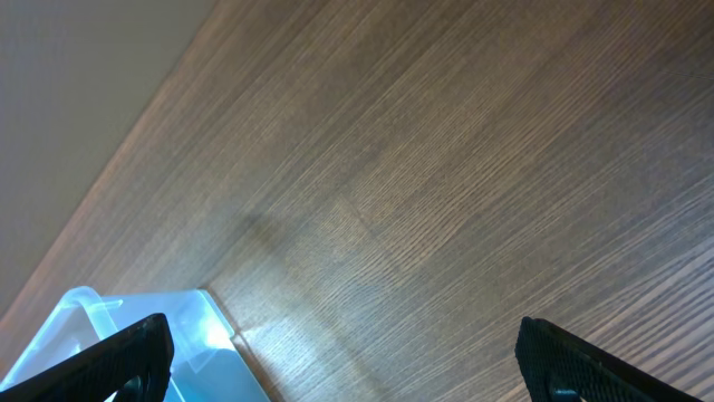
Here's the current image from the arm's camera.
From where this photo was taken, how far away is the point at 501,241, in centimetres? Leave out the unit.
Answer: 29.9
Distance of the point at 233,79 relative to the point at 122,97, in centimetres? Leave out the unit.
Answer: 16.0
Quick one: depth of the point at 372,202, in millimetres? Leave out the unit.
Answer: 346
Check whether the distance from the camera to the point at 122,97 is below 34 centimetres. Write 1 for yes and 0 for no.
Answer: 0
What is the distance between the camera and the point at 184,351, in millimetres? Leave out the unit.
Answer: 334
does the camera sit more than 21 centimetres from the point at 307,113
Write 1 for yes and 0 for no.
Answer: 1
